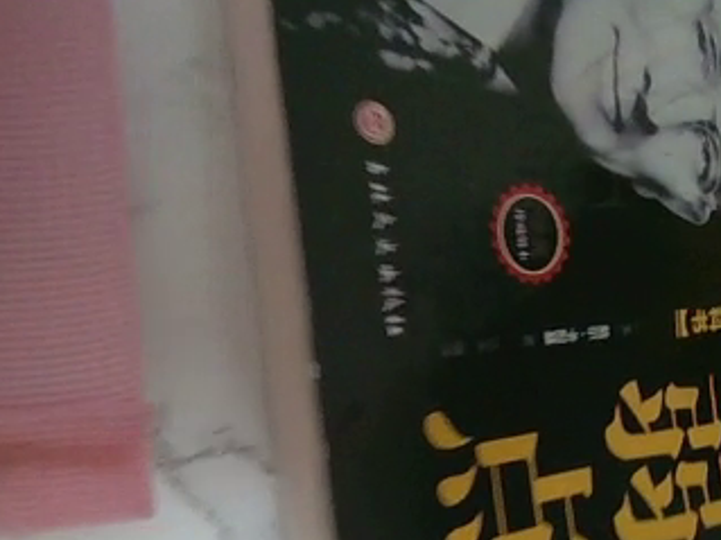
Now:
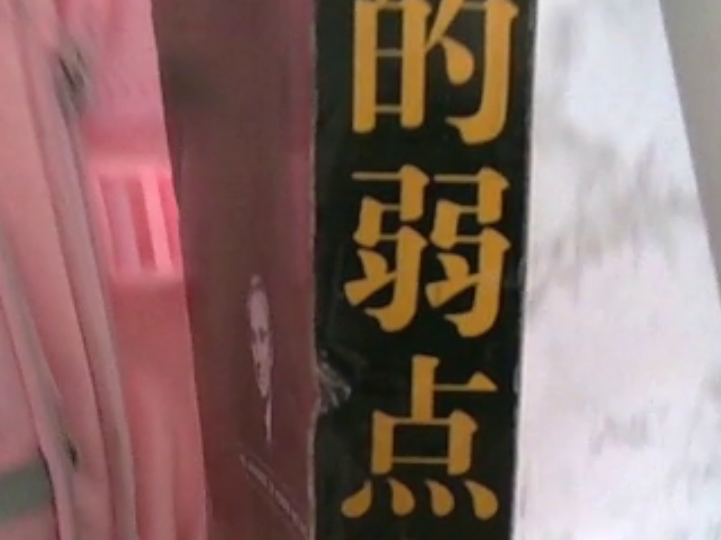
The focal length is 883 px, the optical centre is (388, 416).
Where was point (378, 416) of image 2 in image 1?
moved
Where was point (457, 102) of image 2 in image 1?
moved
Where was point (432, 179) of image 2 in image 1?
moved
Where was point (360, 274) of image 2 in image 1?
moved
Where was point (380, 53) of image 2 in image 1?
moved
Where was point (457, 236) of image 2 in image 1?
moved
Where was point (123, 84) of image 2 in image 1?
out of view
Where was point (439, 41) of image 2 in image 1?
moved
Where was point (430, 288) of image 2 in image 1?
moved
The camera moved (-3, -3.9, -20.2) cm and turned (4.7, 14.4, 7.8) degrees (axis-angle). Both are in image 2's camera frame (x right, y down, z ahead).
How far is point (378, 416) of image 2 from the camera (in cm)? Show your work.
In image 1: it moved, so can't triangulate
Depth ≈ 5.8 cm
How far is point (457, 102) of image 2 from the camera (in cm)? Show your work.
In image 1: it moved, so can't triangulate
Depth ≈ 5.6 cm
